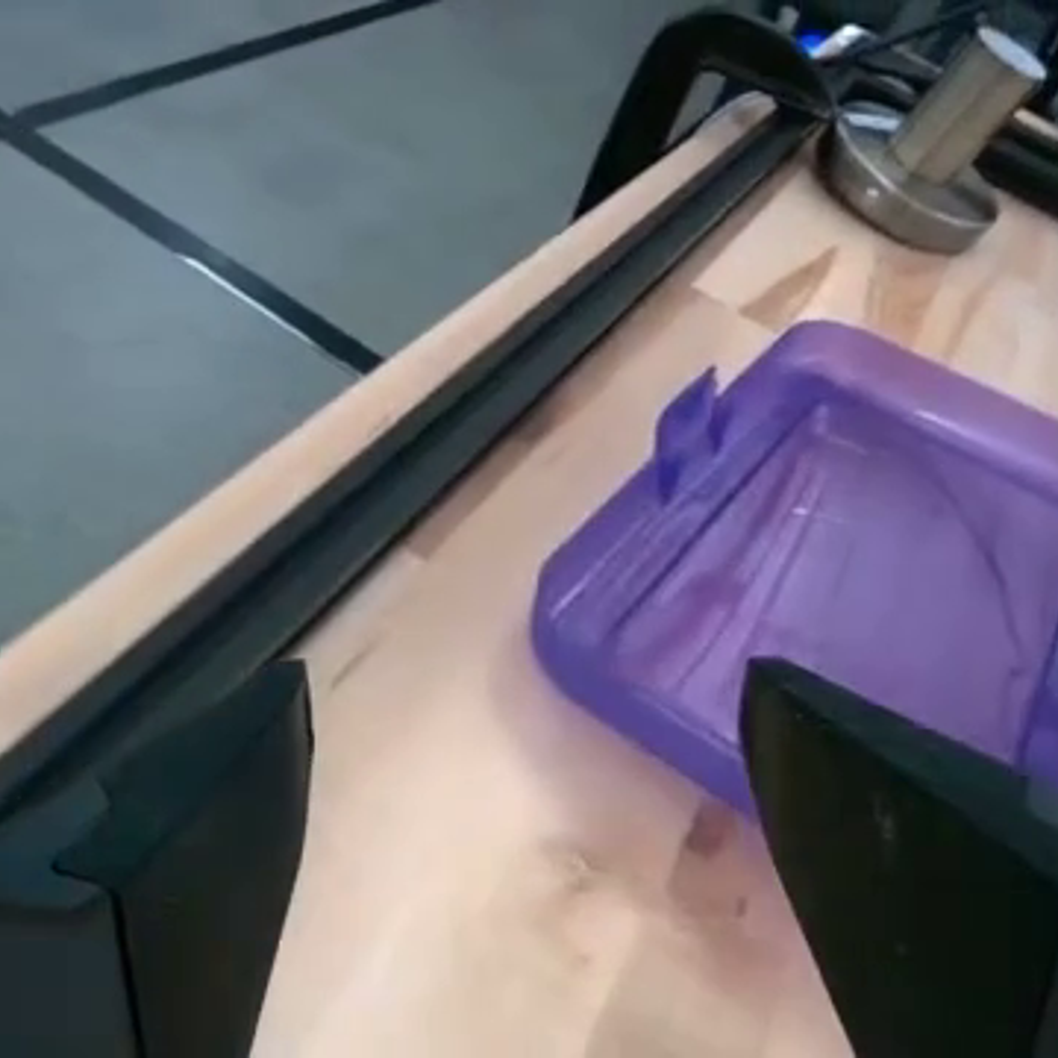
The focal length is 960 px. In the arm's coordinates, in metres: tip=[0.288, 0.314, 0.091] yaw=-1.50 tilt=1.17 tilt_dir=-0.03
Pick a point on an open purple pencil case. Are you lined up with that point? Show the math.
Open purple pencil case: pixel (886, 589)
Where the gripper would land if lowered vertically: (391, 1006)
Offset right in the picture ≈ 0.146 m
Offset up in the picture ≈ 0.132 m
Picture right, in the arm's axes = (cos(yaw), sin(yaw)) = (cos(-1.50), sin(-1.50)) = (0.071, -0.997)
Picture up, in the arm's axes = (-sin(yaw), cos(yaw)) = (0.997, 0.071)
Move = offset right × picture right + offset up × picture up = 0.146 × (0.071, -0.997) + 0.132 × (0.997, 0.071) = (0.142, -0.136) m
New position = tip + move = (0.288, 0.314) + (0.142, -0.136) = (0.430, 0.178) m
Length of the move = √(0.142² + (-0.136)²) = 0.197 m
Lined up (within 0.02 m)? 0.197 ≥ 0.02, so no
